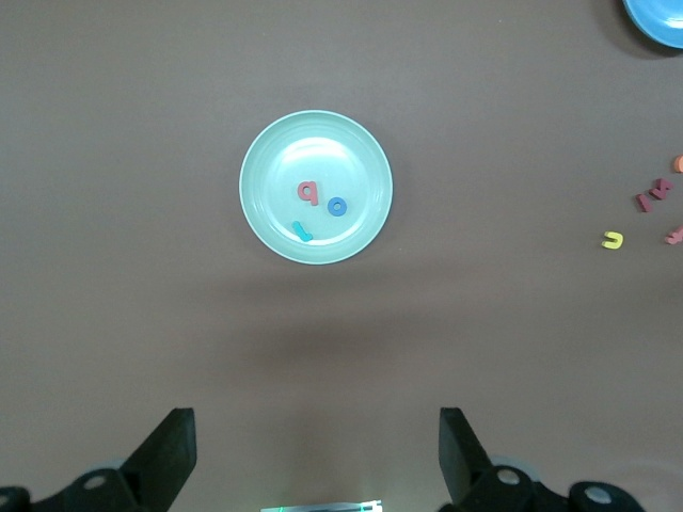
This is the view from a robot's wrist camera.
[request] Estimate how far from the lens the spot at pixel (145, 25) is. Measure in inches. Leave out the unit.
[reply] 20.1
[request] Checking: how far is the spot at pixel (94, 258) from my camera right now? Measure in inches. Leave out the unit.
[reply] 22.3
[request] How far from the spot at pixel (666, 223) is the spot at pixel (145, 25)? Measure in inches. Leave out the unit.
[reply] 29.6
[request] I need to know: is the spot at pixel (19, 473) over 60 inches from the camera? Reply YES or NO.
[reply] NO.
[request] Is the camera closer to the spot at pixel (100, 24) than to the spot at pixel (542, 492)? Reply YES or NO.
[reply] NO.
